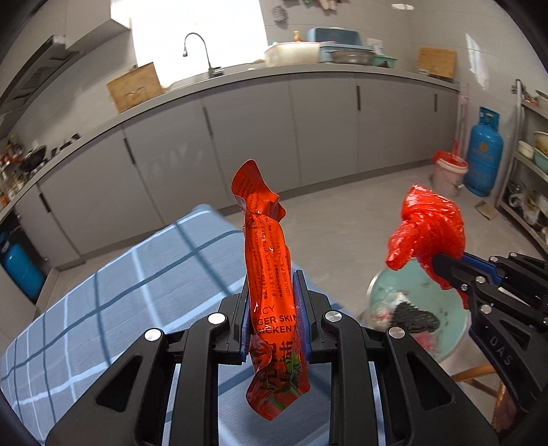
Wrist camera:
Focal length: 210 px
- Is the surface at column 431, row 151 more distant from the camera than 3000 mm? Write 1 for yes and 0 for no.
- 0
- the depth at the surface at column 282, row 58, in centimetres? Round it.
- It's roughly 81 cm from the lens.
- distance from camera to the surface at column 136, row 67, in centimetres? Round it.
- Maybe 94 cm.
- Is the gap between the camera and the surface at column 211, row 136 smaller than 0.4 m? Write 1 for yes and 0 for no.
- 0
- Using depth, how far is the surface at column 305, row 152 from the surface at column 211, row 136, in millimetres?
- Looks like 516 mm.
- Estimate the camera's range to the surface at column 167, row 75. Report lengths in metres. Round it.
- It's 1.08 m away.
